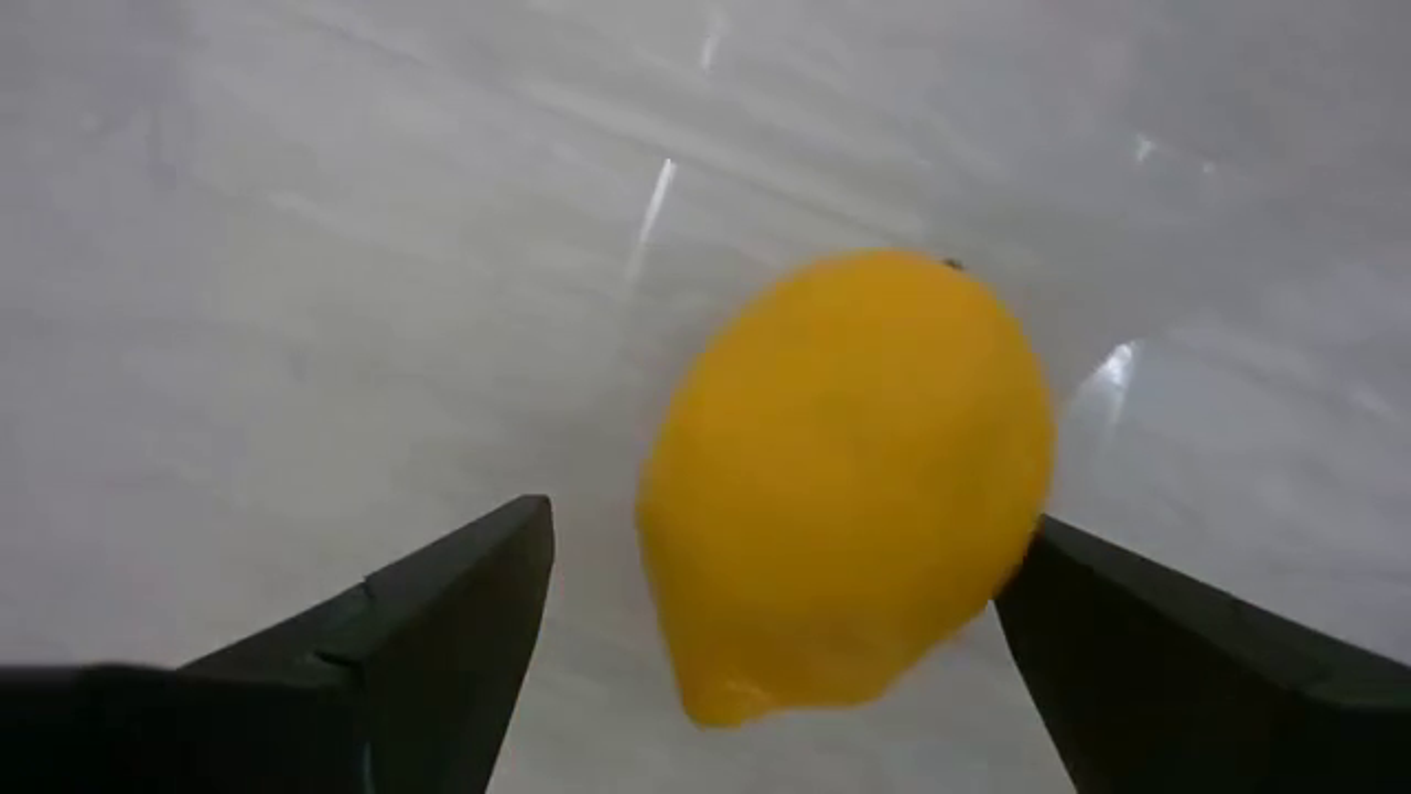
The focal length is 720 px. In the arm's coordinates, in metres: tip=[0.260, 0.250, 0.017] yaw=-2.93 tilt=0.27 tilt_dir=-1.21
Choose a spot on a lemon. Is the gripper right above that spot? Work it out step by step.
Lemon: pixel (849, 475)
Spot straight below the gripper: (779, 521)
Error right in the image ≈ 0.008 m
Error up in the image ≈ 0.012 m
Image right, in the arm's axes = (cos(yaw), sin(yaw)) = (cos(-2.93), sin(-2.93)) = (-0.978, -0.210)
Image up, in the arm's axes = (-sin(yaw), cos(yaw)) = (0.210, -0.978)
Move = error right × image right + error up × image up = 0.008 × (-0.978, -0.210) + 0.012 × (0.210, -0.978) = (-0.005, -0.013) m
New position = tip + move = (0.260, 0.250) + (-0.005, -0.013) = (0.255, 0.237) m
Length of the move = √((-0.005)² + (-0.013)²) = 0.014 m
Lined up (within 0.02 m)? 0.014 < 0.02, so yes
